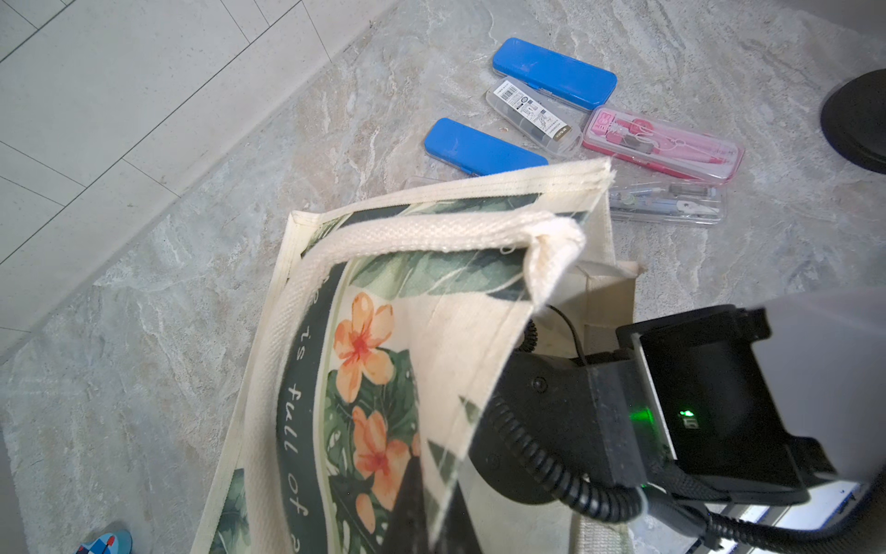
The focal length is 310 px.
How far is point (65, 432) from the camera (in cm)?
40.2
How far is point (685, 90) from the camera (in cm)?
37.6
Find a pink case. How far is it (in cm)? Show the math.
Pixel: (681, 153)
Endpoints: (655, 170), (669, 123)
Size in the image = √((669 − 655)² + (170 − 123)²) = 49 px
Real size ≈ 5.7 cm
Distance from the camera = focal length × real size ÷ size in the image = 310 × 5.7 ÷ 49 = 36.1 cm
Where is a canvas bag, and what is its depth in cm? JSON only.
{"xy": [422, 278], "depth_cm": 11.0}
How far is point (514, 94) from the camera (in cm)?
40.3
